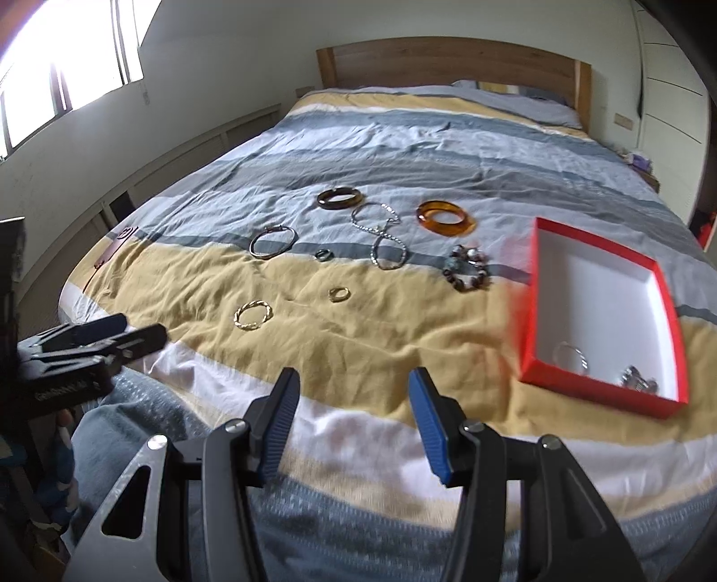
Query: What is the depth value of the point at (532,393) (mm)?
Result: That's 178 millimeters.
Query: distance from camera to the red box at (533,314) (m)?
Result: That's 0.196 meters.
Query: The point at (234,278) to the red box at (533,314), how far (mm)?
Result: It's about 319 millimeters.
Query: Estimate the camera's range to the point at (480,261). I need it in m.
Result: 0.285 meters.
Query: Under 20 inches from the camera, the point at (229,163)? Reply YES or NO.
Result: NO
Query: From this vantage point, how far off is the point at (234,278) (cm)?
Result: Depth: 30.8 centimeters.
